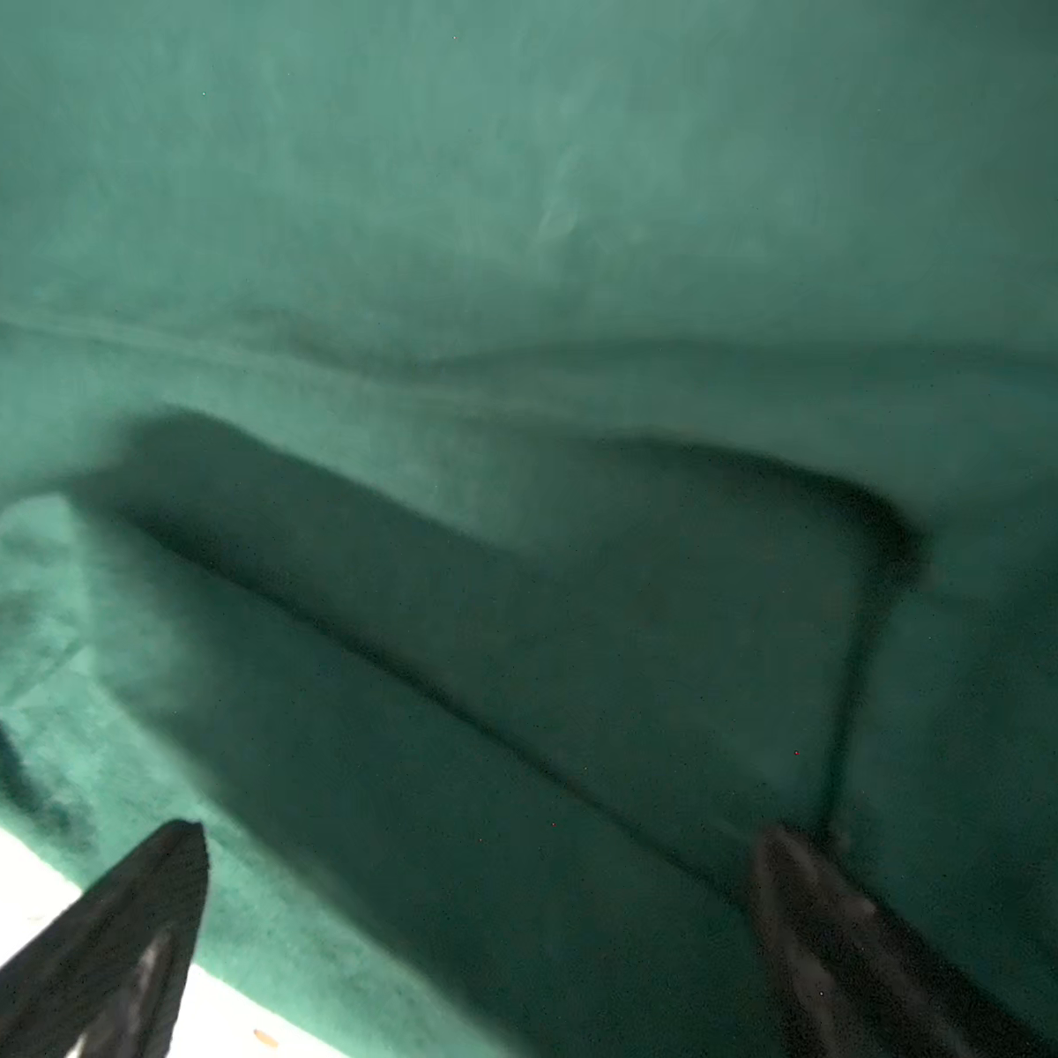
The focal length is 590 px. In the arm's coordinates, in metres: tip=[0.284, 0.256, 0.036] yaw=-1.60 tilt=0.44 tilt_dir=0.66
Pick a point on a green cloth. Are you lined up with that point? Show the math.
Green cloth: at (519, 446)
Going straight down, the gripper lands at: (506, 780)
Offset right in the picture ≈ 0.003 m
Offset up in the picture ≈ 0.060 m
Picture right, in the arm's axes = (cos(yaw), sin(yaw)) = (cos(-1.60), sin(-1.60)) = (-0.029, -1.000)
Picture up, in the arm's axes = (-sin(yaw), cos(yaw)) = (1.000, -0.029)
Move = offset right * picture right + offset up * picture up = 0.003 * (-0.029, -1.000) + 0.060 * (1.000, -0.029) = (0.060, -0.005) m
Target = tip + move = (0.284, 0.256) + (0.060, -0.005) = (0.344, 0.251) m
Distance to move = sqrt(0.060^2 + (-0.005)^2) = 0.060 m
Lined up (within 0.02 m)? 0.060 >= 0.02, so no
